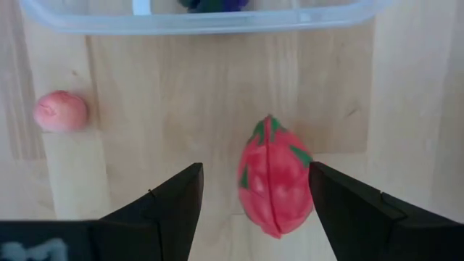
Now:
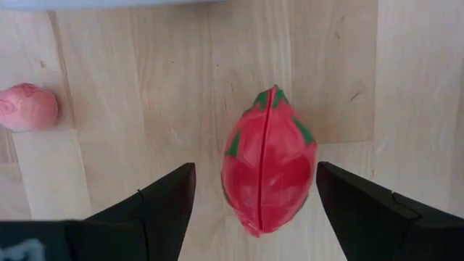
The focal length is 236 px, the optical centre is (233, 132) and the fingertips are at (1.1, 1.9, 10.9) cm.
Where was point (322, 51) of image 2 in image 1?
[324, 71]
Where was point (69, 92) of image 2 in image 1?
[97, 98]
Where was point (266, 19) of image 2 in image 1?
[277, 44]
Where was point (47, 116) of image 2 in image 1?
[78, 120]
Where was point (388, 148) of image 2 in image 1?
[380, 158]
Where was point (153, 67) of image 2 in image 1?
[174, 80]
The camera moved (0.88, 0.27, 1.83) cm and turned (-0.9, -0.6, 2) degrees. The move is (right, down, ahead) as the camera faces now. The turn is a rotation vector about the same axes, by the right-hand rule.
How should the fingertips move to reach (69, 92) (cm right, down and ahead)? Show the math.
Same point in image 1: (97, 98)
Lens distortion: small
With the camera's turn undone = (97, 98) rotated by (0.9, 0.6, -2) degrees = (99, 99)
Disparity in x = 99 - 69 = 30 px
Pixels from centre = 99 - 233 = -134 px
Depth = (focal length · move right - pixels from centre · move ahead) / disparity = (236 · 0.88 - (-134) · 1.83) / 30 = (207.68 - (-245.22)) / 30 = 452.9 / 30 = 15.1 cm
Right of the camera = (x - centre x) · depth / focal length = (69 - 233) · 15.1 / 236 = -10.5 cm
Down from the camera = (y - centre y) · depth / focal length = (92 - 132) · 15.1 / 236 = -2.6 cm
From the fingertips = (right, down, depth) - fingertips = (-10.5, -2.6, 15.1) - (1.1, 1.9, 10.9) = (-11.6, -4.5, 4.2) cm
Between the fingers? no
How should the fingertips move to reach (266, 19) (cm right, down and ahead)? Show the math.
Same point in image 1: (277, 44)
Lens distortion: small
With the camera's turn undone = (277, 44) rotated by (0.9, 0.6, -2) degrees = (277, 38)
Disparity in y = 38 - 19 = 19 px
Pixels from centre = 38 - 132 = -94 px
Depth = (focal length · move down - pixels from centre · move ahead) / disparity = (236 · 0.27 - (-94) · 1.83) / 19 = (63.72 - (-172.02)) / 19 = 235.74 / 19 = 12.4 cm
Right of the camera = (x - centre x) · depth / focal length = (266 - 233) · 12.4 / 236 = 1.7 cm
Down from the camera = (y - centre y) · depth / focal length = (19 - 132) · 12.4 / 236 = -5.9 cm
From the fingertips = (right, down, depth) - fingertips = (1.7, -5.9, 12.4) - (1.1, 1.9, 10.9) = (0.6, -7.8, 1.5) cm
Between the fingers? no
